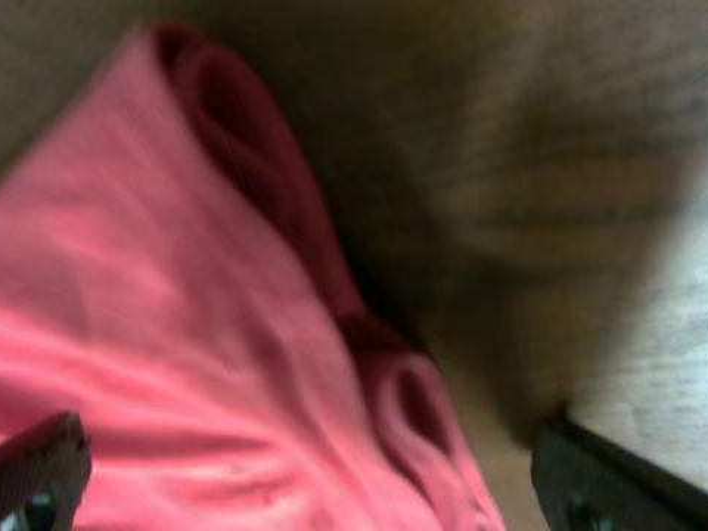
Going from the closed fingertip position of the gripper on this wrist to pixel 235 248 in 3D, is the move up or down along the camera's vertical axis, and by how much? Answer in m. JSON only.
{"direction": "up", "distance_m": 0.038}

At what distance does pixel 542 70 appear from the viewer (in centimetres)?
7.2

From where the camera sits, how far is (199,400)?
0.371 ft

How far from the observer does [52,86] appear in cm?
9.6

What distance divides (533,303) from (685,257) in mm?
23

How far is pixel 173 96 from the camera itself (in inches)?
3.30

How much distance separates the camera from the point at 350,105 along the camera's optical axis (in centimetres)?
8.1

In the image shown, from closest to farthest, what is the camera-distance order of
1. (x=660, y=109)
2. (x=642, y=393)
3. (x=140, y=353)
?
(x=660, y=109) < (x=642, y=393) < (x=140, y=353)

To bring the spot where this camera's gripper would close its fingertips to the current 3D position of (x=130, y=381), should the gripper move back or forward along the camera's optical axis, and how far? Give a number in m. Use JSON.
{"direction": "forward", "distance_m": 0.023}

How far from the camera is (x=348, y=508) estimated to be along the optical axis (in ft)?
0.383

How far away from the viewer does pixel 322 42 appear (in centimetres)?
7.8

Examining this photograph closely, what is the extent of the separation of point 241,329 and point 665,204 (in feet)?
0.258

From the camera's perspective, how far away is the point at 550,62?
7.1cm

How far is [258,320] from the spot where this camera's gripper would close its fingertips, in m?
0.026

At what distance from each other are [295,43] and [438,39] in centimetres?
2.3

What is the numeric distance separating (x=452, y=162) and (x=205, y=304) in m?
0.058

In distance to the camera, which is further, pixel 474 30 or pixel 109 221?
pixel 109 221

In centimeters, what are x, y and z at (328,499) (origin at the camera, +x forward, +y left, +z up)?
(11.8, 0.7, -5.8)

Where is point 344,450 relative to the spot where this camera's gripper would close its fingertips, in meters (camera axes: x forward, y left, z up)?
(0.011, -0.006, -0.006)

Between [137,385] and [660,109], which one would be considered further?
[137,385]

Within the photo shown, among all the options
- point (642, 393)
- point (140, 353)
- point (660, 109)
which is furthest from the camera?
point (140, 353)

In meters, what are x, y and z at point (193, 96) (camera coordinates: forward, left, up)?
(0.083, 0.029, 0.030)

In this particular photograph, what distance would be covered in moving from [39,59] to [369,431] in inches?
4.12

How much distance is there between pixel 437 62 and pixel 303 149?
0.089 ft

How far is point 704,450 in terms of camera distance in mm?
92

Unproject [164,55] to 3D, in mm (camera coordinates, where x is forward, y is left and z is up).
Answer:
(83, 34, 38)
